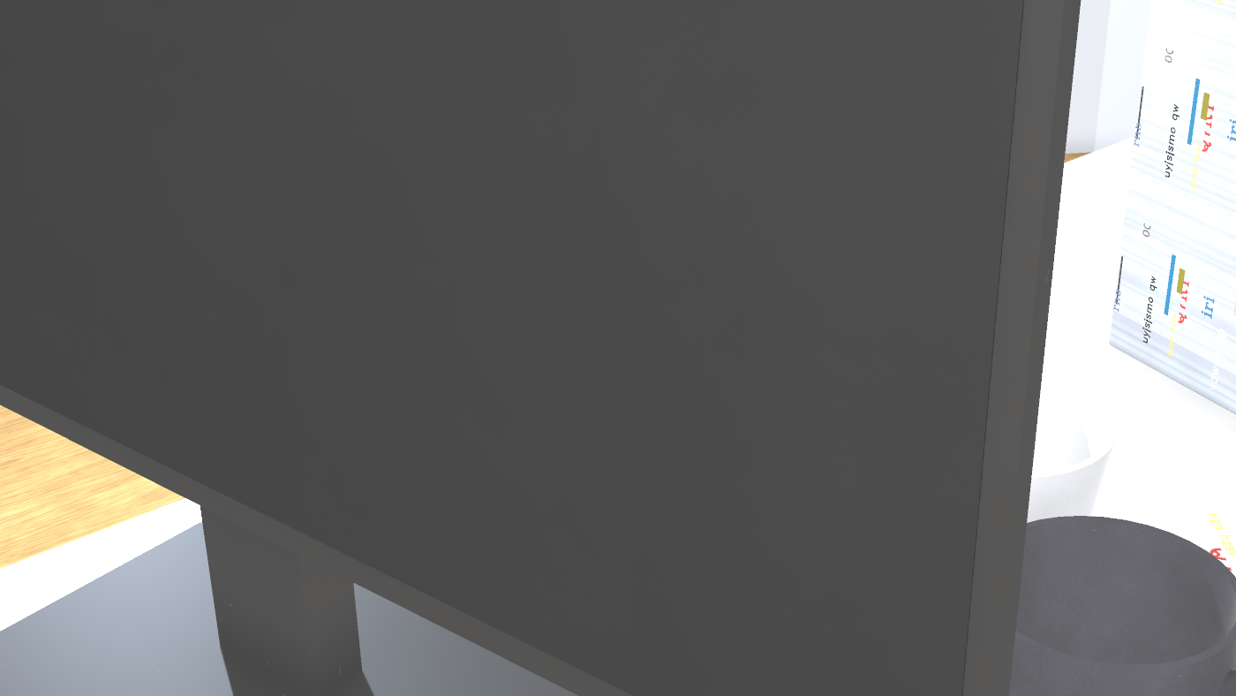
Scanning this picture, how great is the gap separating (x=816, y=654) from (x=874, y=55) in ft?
0.560

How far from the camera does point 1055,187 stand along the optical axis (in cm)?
39.3

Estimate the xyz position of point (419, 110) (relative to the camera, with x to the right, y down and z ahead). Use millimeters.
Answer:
(-56, -67, 508)

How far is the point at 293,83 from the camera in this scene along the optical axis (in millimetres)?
539

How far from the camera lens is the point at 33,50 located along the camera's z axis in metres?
0.623

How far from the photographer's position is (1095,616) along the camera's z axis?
0.659 meters

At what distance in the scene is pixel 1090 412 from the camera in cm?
70.9

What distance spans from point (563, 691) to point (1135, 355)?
409 millimetres

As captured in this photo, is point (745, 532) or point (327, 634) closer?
point (745, 532)

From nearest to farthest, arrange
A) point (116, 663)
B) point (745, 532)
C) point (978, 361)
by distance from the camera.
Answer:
point (978, 361) → point (745, 532) → point (116, 663)

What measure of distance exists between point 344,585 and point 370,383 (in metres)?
0.136

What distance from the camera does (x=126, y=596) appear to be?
2.453 feet

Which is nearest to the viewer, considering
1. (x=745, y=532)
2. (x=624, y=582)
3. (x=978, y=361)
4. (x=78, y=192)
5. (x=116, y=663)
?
(x=978, y=361)

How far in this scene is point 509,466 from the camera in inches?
21.28

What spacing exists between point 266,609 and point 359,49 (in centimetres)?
25.6

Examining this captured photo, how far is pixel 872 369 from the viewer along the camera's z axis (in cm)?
43.8

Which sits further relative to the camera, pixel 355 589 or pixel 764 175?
pixel 355 589

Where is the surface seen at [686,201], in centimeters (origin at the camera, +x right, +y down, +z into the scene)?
(1.7, -3.7, 45.6)

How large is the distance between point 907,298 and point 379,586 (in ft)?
0.841

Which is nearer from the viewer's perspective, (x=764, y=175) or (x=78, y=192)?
(x=764, y=175)

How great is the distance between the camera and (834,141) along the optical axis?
420mm

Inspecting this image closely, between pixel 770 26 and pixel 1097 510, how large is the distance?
1.504ft

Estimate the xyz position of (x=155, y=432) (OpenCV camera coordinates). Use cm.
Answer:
(-17.2, 3.1, 66.5)
